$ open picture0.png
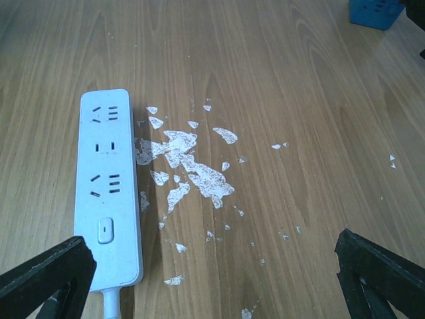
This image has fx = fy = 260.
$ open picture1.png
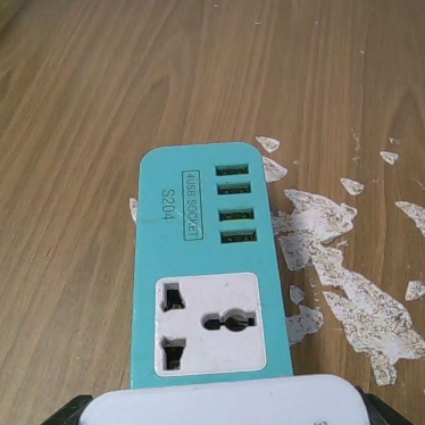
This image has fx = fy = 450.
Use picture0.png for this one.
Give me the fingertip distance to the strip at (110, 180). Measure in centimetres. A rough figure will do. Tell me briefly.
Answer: The Euclidean distance from the gripper fingertips to the strip at (110, 180) is 14 centimeters.
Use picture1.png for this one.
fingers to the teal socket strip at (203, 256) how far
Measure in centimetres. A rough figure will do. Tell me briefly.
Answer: The distance separating the teal socket strip at (203, 256) from the fingertips is 7 centimeters.
